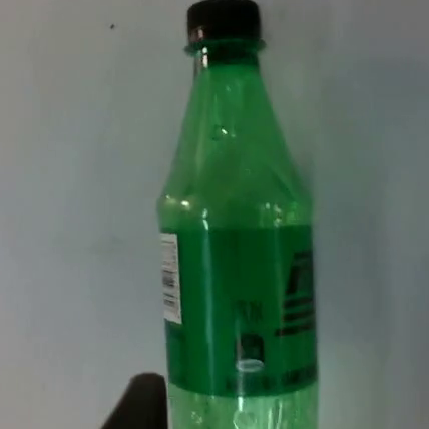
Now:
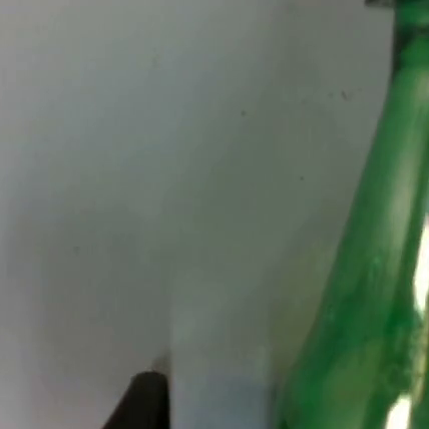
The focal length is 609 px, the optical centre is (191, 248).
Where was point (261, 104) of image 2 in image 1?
[176, 97]
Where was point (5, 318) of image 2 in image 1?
[68, 185]
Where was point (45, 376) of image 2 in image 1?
[83, 212]
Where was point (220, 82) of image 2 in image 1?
[160, 88]
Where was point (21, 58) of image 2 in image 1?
[83, 77]
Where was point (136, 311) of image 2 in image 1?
[122, 184]
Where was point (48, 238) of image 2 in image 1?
[88, 150]
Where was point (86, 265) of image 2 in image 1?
[103, 163]
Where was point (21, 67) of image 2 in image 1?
[83, 81]
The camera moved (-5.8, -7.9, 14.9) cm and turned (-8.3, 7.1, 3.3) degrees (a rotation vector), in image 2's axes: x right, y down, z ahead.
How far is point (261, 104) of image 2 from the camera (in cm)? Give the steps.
Same point in image 1: (176, 97)
Lens distortion: small
Corrected for the turn = (176, 97) rotated by (8.3, -7.1, -3.3) degrees = (85, 0)
Shift in x = 85 - 261 = -176 px
Pixels from centre = 85 - 191 = -106 px
Depth = (focal length * move right - pixels from centre * move ahead) / shift = (609 * (-5.8) - (-106) * 14.9) / (-176) = (-3532.2 - (-1579.4)) / (-176) = -1952.8 / (-176) = 11.1 cm
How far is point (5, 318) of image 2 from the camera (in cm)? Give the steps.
Same point in image 1: (68, 185)
Lens distortion: small
Corrected for the turn = (68, 185) rotated by (8.3, -7.1, -3.3) degrees = (-24, 100)
Shift in y = 100 - 318 = -218 px
Pixels from centre = 100 - 248 = -148 px
Depth = (focal length * move down - pixels from centre * move ahead) / shift = (609 * (-7.9) - (-148) * 14.9) / (-218) = (-4811.1 - (-2205.2)) / (-218) = -2605.9 / (-218) = 12.0 cm
